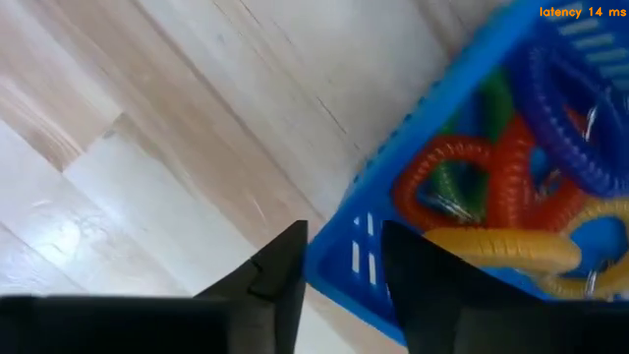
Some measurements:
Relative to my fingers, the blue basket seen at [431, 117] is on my right.
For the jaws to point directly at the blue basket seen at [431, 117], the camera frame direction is up.
